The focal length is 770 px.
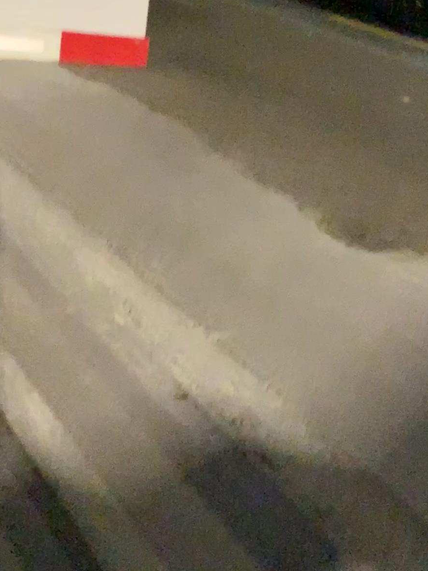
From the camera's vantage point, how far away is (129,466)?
1415 millimetres

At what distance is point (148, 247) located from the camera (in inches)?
75.5

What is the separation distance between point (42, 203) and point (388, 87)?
275cm

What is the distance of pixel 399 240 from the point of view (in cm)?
215

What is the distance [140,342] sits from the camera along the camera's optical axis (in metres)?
1.70

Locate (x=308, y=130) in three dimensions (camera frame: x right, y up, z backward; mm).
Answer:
(390, 637, -3151)

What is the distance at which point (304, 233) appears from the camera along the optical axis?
2072 mm

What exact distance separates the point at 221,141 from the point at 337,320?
125 centimetres

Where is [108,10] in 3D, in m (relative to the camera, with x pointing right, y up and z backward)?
(-0.52, 1.34, -3.73)

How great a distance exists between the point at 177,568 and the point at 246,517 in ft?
0.50

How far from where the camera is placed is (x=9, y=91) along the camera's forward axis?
2818mm

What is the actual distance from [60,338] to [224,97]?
6.17 feet

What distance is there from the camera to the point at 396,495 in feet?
4.04

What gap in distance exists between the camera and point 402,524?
121 centimetres

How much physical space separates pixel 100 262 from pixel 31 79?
4.50 feet

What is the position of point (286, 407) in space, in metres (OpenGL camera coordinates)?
(0.14, -0.23, -1.43)

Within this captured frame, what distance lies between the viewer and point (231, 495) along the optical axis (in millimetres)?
1384

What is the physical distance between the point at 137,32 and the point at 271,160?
5.18 feet
